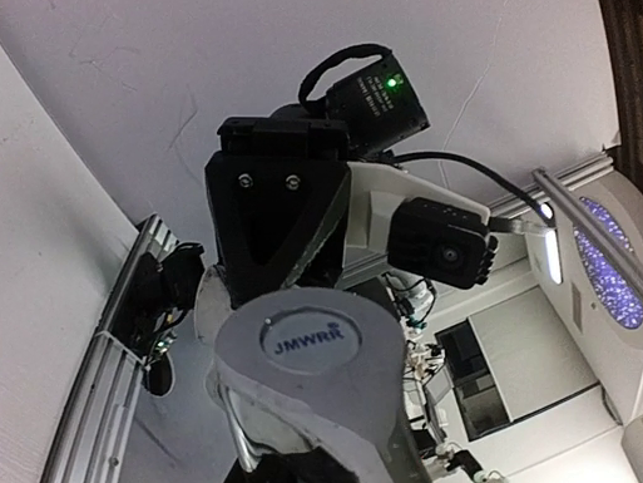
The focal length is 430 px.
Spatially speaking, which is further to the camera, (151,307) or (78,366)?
(151,307)

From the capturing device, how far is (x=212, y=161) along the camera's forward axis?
0.637ft

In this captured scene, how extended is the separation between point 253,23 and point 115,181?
37.2cm

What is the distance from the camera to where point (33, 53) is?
1.844 feet

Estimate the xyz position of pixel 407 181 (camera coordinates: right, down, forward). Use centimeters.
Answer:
(4.5, -3.1, 21.6)

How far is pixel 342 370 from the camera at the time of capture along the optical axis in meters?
0.06

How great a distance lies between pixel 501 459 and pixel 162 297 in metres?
5.15

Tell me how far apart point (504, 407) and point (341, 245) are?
5596 mm

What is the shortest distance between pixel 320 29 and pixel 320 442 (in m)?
0.67

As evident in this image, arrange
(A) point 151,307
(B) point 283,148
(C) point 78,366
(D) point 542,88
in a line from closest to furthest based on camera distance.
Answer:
(B) point 283,148, (C) point 78,366, (A) point 151,307, (D) point 542,88

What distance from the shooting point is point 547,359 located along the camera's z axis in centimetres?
496.8

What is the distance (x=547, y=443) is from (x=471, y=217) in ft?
17.81

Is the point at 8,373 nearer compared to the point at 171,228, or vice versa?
the point at 8,373

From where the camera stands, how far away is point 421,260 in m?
0.21

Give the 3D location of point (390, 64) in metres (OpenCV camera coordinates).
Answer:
(0.044, -0.111, 0.252)

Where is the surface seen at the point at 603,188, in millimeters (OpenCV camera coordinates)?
(1960, -373, 2514)

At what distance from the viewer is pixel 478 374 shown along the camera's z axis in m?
5.37

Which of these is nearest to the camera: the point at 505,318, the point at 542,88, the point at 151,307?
the point at 151,307

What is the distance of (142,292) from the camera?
63.1cm

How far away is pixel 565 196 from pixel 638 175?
7.757 feet

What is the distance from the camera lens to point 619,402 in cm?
379.1

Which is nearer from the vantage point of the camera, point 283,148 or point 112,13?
point 283,148

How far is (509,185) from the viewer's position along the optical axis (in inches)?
30.71
